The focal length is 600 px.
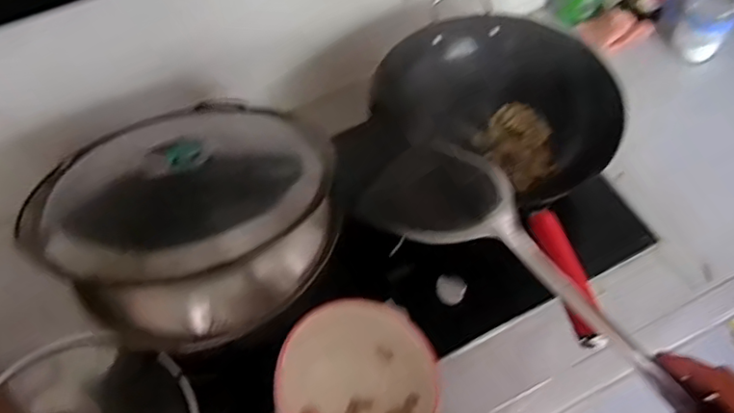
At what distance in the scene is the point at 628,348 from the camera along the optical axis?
1.469ft

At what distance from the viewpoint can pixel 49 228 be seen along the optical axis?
0.627m

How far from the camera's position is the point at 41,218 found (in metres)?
0.635

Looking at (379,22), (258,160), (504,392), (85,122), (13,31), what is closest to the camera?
(258,160)

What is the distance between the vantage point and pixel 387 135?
2.524 ft

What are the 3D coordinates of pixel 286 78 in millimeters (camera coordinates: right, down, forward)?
(-127, -207, 998)

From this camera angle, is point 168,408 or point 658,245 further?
point 658,245

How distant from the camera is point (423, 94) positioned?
86.8 centimetres

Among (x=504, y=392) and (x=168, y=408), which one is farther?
(x=504, y=392)

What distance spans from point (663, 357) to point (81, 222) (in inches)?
22.02

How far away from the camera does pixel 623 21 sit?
40.06 inches

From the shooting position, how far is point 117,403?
664mm

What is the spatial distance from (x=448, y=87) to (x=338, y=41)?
22.6 cm

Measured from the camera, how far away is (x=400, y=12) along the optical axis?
0.978m

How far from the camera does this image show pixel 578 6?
3.474 feet

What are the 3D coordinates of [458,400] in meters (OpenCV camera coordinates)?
(0.220, 0.462, 1.402)

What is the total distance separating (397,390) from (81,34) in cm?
64.8

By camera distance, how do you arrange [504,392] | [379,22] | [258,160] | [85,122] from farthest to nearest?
1. [504,392]
2. [379,22]
3. [85,122]
4. [258,160]

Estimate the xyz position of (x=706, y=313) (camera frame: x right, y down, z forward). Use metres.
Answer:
(0.782, 0.246, 1.320)

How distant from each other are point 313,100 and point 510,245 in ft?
2.097

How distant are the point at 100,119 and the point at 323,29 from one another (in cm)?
35.9

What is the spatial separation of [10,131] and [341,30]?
494mm

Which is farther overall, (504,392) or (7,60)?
(504,392)
